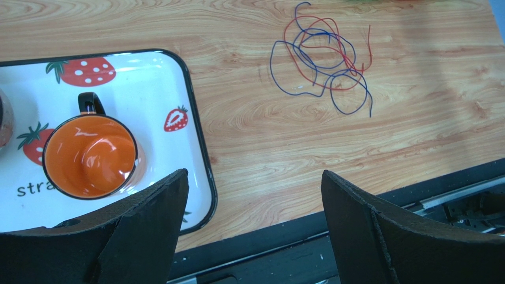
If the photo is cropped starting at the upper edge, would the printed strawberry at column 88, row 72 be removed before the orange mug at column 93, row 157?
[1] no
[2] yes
2
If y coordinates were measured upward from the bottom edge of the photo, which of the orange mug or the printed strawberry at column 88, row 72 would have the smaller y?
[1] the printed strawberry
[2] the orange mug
2
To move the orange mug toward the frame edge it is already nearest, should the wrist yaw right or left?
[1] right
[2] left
1
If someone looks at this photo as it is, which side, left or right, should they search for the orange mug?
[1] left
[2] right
1
